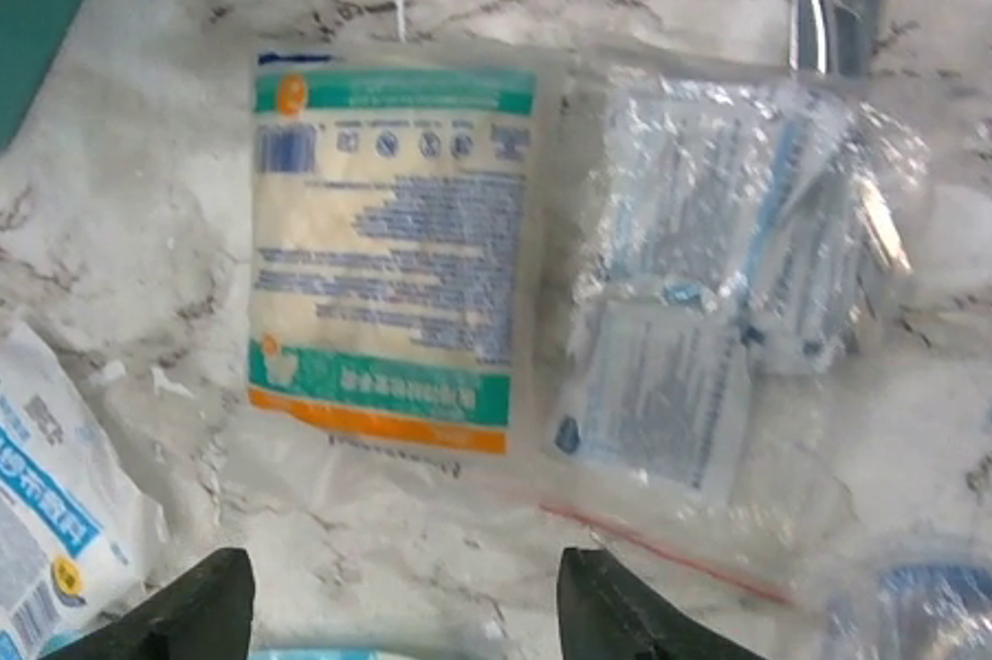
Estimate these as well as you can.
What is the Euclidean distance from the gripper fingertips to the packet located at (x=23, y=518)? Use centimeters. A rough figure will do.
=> 20
